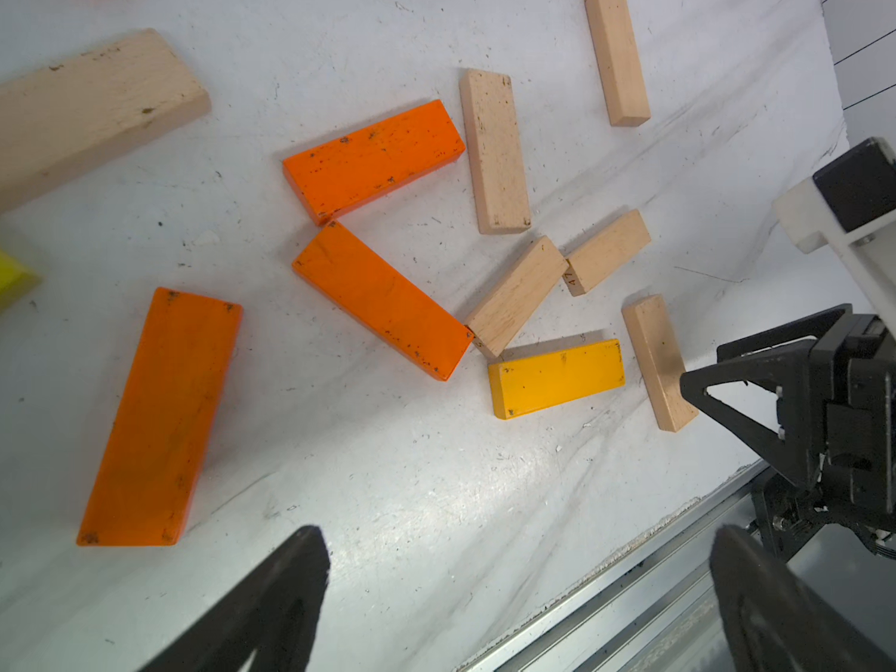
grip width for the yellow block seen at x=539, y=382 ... 2.8 cm
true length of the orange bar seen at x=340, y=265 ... 8.8 cm
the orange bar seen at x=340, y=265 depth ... 18.8 cm
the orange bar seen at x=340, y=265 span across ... 2.9 cm
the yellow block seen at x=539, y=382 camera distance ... 23.3 cm
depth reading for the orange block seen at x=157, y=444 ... 15.2 cm
